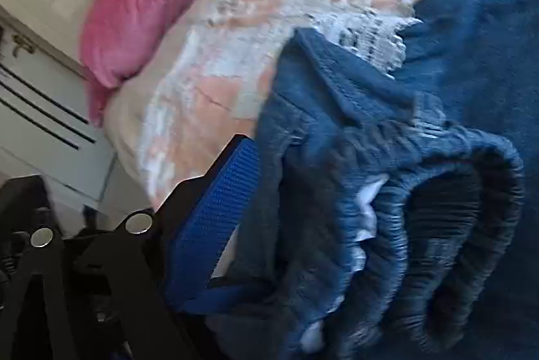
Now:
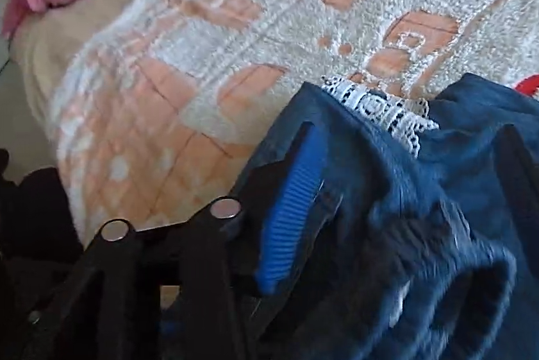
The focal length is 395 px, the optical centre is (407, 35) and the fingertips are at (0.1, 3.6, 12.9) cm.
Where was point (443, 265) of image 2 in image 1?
[404, 156]
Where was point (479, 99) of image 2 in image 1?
out of view
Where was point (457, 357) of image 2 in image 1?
[465, 273]
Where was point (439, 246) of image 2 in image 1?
[397, 134]
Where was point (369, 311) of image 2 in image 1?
[336, 225]
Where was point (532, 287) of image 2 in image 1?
out of view
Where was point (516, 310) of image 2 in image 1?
out of view
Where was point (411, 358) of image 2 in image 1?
[402, 278]
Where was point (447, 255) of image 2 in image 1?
[408, 143]
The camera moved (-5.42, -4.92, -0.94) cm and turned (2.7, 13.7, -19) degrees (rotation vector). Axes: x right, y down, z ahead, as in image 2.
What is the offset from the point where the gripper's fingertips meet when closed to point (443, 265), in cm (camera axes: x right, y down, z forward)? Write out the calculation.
Same point in image 1: (404, 156)
Lens distortion: large, but it mostly cancels out here
Without the rotation = (404, 156) rotated by (-2.7, -13.7, 19) degrees = (263, 158)
Shift in x = 263 − 443 = -180 px
Pixels from centre = 263 − 407 = -144 px
Depth = (focal length × move right − pixels from centre × move ahead) / shift = (395 × (-5.42) − (-144) × (-0.94)) / (-180) = (-2140.9 − 135.36) / (-180) = -2276.26 / (-180) = 12.6 cm
Right of the camera ≈ 1.3 cm
Down from the camera ≈ 8.4 cm
Offset = (right, down, depth) − fingertips = (1.3, 8.4, 12.6) − (0.1, 3.6, 12.9) = (1.2, 4.8, -0.3) cm
If I closed now, would that point be between the fingertips? no
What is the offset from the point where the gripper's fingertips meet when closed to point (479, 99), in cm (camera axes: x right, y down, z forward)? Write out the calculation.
Same point in image 1: out of view, so can't triangulate
Depth by eye ≈ 21.1 cm
Right of the camera = (x − centre x) × depth / focal length = (479 − 407) × 21.1 / 395 = 3.8 cm
Down from the camera = (y − centre y) × depth / focal length = (99 − 35) × 21.1 / 395 = 3.4 cm
Offset = (right, down, depth) − fingertips = (3.8, 3.4, 21.1) − (0.1, 3.6, 12.9) = (3.7, -0.2, 8.2) cm
If I closed now, would that point be between the fingertips? no
